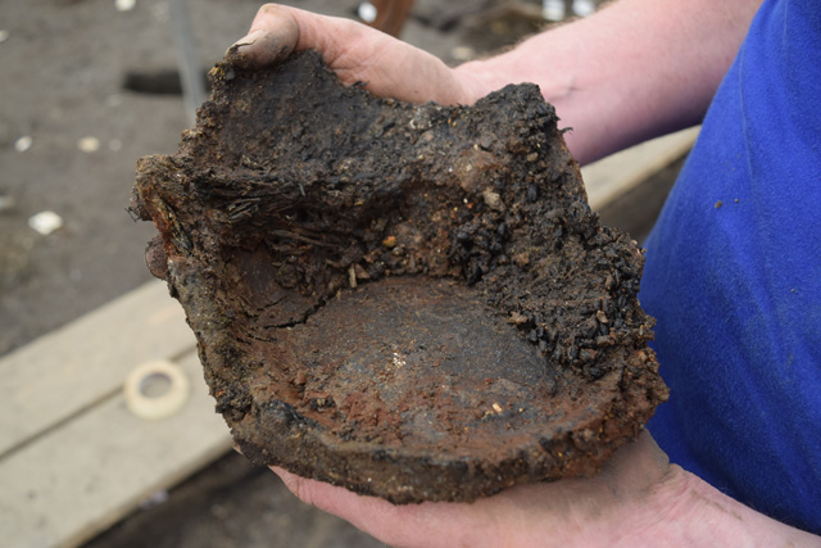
how far between point (386, 325) and the wooden plank at (634, 166)
~90.6 cm
Tell me the distance from the viewpoint to the wooden plank at (634, 166).
~174.2 cm
Depth estimate for point (303, 435), please.
~88.1 cm
Say whether point (318, 338) sits closer to the lens than the white tape roll does.
yes
